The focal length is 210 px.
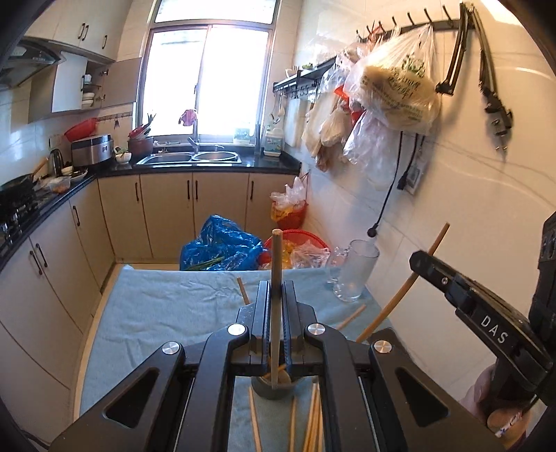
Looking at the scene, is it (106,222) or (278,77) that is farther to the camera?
(278,77)

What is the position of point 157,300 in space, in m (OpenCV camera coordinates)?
(-0.278, 0.161, 0.428)

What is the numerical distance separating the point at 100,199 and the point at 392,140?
66.23 inches

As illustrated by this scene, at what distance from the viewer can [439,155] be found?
42.1 centimetres

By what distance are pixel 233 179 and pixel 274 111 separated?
722 mm

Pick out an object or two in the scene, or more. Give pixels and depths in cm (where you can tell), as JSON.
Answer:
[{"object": "wooden chopstick", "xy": [276, 296], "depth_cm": 11.4}, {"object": "light blue cloth", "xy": [167, 309], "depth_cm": 41.4}, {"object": "tiled wall", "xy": [469, 209]}, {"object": "clear glass mug", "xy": [354, 275]}, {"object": "blue plastic bag", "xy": [222, 249], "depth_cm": 84.3}, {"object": "dark grey cup", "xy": [273, 391]}]

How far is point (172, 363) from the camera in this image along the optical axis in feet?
0.191

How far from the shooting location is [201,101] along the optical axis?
151.4 cm

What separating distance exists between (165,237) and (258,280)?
1.130m

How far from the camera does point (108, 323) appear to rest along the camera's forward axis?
0.329 meters

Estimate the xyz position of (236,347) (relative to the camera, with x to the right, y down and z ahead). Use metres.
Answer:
(-0.015, 0.044, 0.073)

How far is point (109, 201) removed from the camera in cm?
113.9

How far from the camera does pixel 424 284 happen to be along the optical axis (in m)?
0.491

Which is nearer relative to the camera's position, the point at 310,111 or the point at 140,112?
the point at 310,111

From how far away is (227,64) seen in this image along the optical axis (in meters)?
1.396

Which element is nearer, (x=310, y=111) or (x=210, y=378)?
(x=210, y=378)

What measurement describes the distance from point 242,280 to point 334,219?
608 mm

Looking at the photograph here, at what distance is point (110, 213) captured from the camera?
3.883 ft
